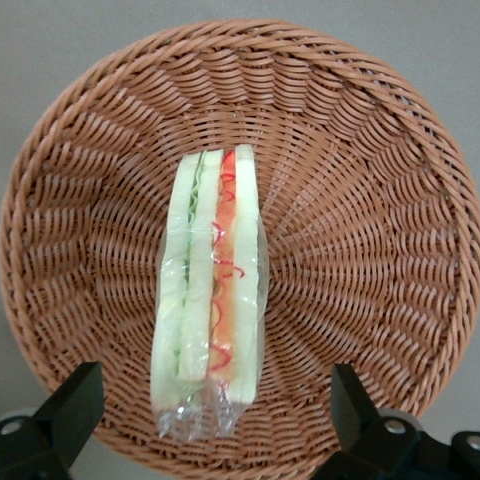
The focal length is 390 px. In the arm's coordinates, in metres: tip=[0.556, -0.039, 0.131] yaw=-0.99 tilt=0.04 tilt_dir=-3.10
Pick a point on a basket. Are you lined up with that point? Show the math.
Basket: at (396, 230)
Where the gripper would land: (221, 361)
Error right in the picture ≈ 0.114 m
Error up in the picture ≈ 0.040 m
Picture right, in the arm's axes = (cos(yaw), sin(yaw)) = (cos(-0.99), sin(-0.99)) = (0.549, -0.836)
Picture up, in the arm's axes = (-sin(yaw), cos(yaw)) = (0.836, 0.549)
Move = error right · picture right + error up · picture up = 0.114 · (0.549, -0.836) + 0.040 · (0.836, 0.549) = (0.096, -0.073) m
Goal = tip + move = (0.556, -0.039) + (0.096, -0.073) = (0.652, -0.112) m
Length of the move = √(0.096² + (-0.073)²) = 0.121 m
Lined up (within 0.02 m)? 0.121 ≥ 0.02, so no
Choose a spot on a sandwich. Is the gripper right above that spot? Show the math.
Sandwich: at (208, 301)
Where the gripper would land: (221, 361)
Error right in the picture ≈ -0.007 m
Error up in the picture ≈ 0.022 m
Picture right, in the arm's axes = (cos(yaw), sin(yaw)) = (cos(-0.99), sin(-0.99)) = (0.549, -0.836)
Picture up, in the arm's axes = (-sin(yaw), cos(yaw)) = (0.836, 0.549)
Move = error right · picture right + error up · picture up = -0.007 · (0.549, -0.836) + 0.022 · (0.836, 0.549) = (0.015, 0.018) m
Goal = tip + move = (0.556, -0.039) + (0.015, 0.018) = (0.571, -0.021) m
Length of the move = √(0.015² + 0.018²) = 0.023 m
Lined up (within 0.02 m)? 0.023 ≥ 0.02, so no
